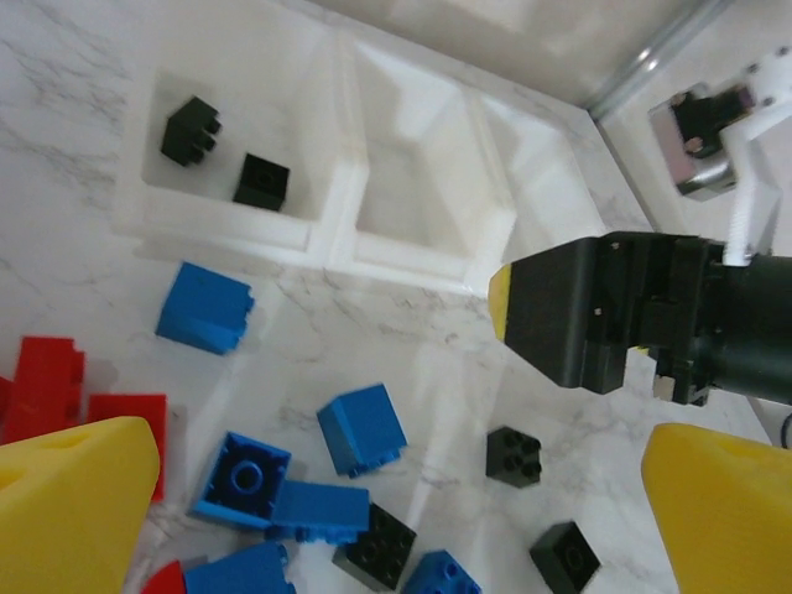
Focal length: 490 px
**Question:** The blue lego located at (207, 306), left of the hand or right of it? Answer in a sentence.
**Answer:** To center on the blue lego located at (207, 306), the arm must translate left.

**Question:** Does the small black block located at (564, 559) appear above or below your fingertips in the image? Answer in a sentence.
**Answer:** In the image, the small black block located at (564, 559) is below the fingertips.

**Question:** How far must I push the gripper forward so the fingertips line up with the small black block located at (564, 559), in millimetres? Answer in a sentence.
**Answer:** Looking down the gripper's axis, the fingertips are behind the small black block located at (564, 559) by 108 mm.

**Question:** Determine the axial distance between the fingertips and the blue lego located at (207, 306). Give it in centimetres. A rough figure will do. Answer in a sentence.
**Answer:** Measured along the approach axis, the fingertips are short of the blue lego located at (207, 306) by 15 cm.

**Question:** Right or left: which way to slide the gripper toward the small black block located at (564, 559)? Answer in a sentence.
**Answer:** The lateral correction needed for the small black block located at (564, 559) is to the right.

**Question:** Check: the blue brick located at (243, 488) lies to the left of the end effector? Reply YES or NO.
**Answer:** YES

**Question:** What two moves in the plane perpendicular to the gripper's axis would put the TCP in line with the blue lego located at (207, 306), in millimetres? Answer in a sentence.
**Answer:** Aligning the claw with the blue lego located at (207, 306) in gripper coordinates takes 101 mm to the left and 56 mm down.

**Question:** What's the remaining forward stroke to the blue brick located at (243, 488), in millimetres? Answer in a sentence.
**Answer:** The approach depth from the fingertips to the blue brick located at (243, 488) is about 72 mm.

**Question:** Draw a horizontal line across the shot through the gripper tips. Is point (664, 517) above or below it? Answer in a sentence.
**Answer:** Point (664, 517) appears below the gripper tips in the shot.

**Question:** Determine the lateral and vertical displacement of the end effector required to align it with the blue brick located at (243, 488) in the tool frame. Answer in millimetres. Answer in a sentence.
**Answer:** The alignment correction needed for the blue brick located at (243, 488) in the tool frame is 68 mm to the left and 105 mm down.

